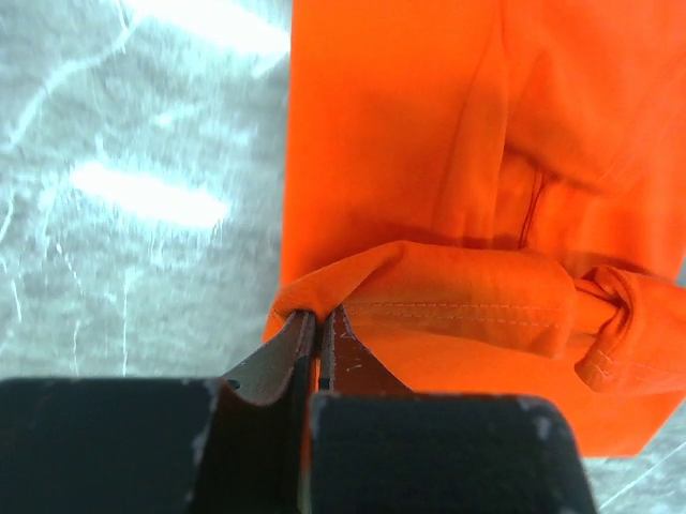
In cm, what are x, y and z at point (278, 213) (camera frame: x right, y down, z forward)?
(-2.9, -2.1, 19.1)

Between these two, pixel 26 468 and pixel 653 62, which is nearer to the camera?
pixel 26 468

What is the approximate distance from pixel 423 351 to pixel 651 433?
161 millimetres

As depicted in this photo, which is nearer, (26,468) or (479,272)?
(26,468)

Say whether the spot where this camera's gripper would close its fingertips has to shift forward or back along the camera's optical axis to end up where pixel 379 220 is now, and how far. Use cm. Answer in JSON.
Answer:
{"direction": "forward", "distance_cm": 3.4}

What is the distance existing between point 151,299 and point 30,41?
113 millimetres

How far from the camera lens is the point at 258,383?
0.076 meters

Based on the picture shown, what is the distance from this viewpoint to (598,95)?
169 mm

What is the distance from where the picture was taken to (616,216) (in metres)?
0.199

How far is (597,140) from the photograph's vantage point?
0.173 m

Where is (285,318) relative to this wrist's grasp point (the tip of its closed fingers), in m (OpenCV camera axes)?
(-0.012, 0.001, -0.013)

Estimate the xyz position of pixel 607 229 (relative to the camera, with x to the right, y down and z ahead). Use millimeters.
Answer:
(128, -15, 200)

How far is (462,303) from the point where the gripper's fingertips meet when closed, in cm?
5.0

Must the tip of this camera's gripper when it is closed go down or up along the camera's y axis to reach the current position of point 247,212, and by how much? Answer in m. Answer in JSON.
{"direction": "up", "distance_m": 0.039}

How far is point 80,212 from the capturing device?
18.0 centimetres

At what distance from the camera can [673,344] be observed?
0.544 feet

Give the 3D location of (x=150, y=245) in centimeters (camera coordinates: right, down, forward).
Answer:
(-8.7, -0.6, 19.0)

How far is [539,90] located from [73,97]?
0.605 ft

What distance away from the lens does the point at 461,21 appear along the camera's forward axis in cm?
15.9

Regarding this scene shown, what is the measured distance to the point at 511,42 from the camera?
161mm

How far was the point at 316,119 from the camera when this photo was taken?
16.9 cm

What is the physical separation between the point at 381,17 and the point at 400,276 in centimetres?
9.8

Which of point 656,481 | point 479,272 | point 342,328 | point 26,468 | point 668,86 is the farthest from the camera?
point 656,481

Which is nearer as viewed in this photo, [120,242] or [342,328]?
[342,328]

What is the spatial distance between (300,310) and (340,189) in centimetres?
6.7

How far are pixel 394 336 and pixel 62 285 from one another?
15.3 cm

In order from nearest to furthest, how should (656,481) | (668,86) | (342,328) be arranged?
(342,328) → (668,86) → (656,481)
